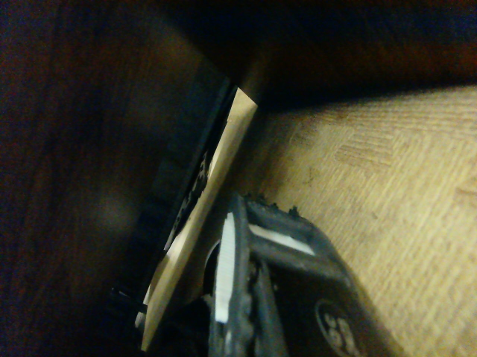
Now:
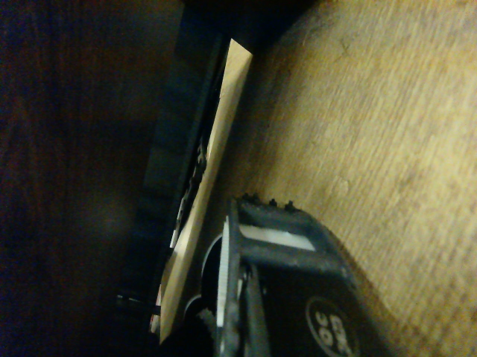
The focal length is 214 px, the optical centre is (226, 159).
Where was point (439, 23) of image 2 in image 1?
[359, 214]
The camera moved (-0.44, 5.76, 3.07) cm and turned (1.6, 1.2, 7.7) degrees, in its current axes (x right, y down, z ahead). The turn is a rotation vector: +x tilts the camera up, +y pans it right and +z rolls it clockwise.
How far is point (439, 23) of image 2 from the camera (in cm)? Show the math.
Same point in image 1: (359, 214)
Lens distortion: small
Without the rotation = (359, 214) rotated by (-1.6, -1.2, -7.7) degrees = (360, 202)
Disparity in y = 202 - 23 = 179 px
Pixels from centre = 202 - 159 = 43 px
Depth = (focal length · move down - pixels from centre · move ahead) / disparity = (214 · 5.76 - 43 · 3.07) / 179 = (1232.64 - 132.01) / 179 = 1100.63 / 179 = 6.1 cm
